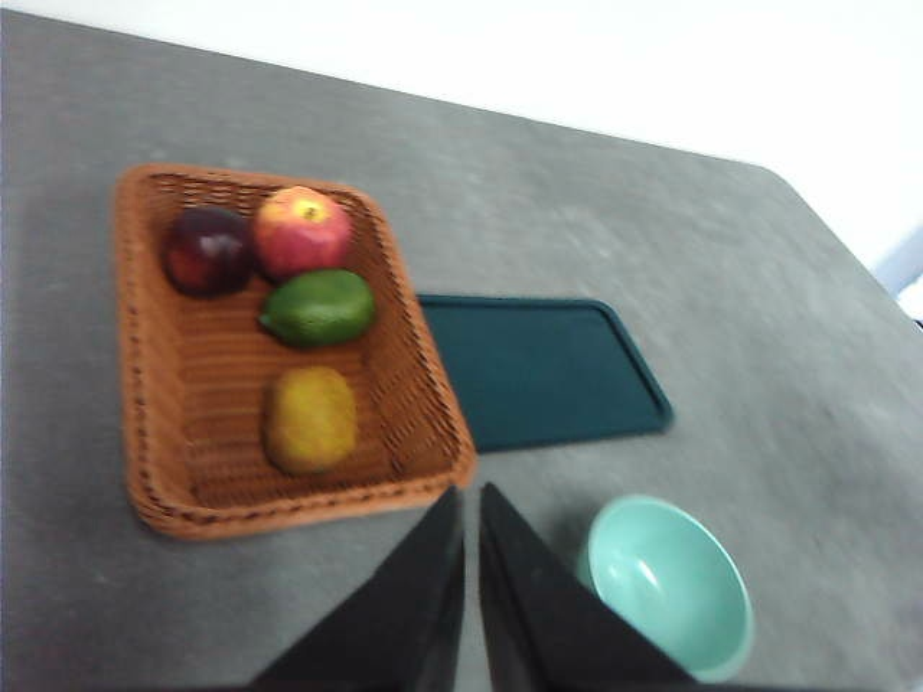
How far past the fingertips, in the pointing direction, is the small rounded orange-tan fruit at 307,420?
25.0 cm

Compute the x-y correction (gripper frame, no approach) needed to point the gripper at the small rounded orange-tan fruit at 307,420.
left 10.0 cm; down 10.9 cm

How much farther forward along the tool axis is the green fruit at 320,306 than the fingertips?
33.3 cm

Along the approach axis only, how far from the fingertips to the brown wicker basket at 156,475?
18.4 cm

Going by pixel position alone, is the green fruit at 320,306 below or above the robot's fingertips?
above

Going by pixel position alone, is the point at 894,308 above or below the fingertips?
above

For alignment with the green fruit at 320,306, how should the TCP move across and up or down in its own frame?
left 10.7 cm; down 6.2 cm

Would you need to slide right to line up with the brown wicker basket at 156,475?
no

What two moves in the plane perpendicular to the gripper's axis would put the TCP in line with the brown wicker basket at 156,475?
left 16.1 cm; down 10.6 cm

